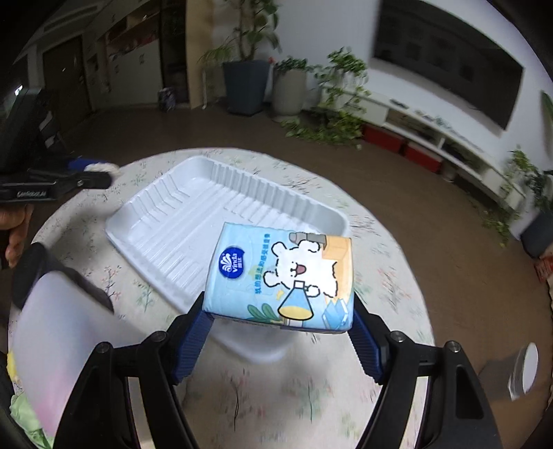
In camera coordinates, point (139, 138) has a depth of 1.46 meters.
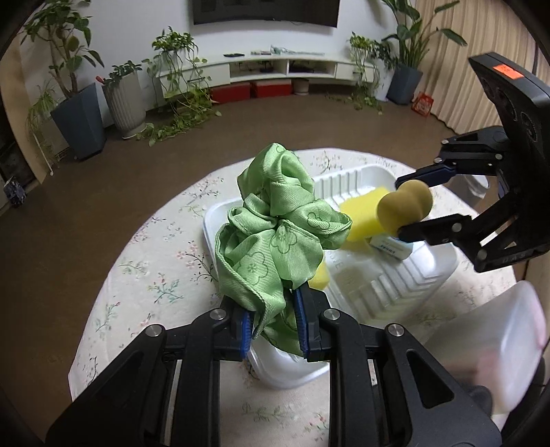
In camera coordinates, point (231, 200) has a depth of 0.24 meters.
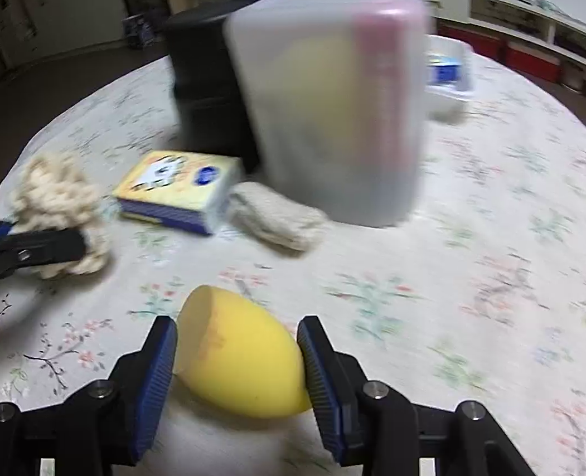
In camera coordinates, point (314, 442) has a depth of 0.13 meters.
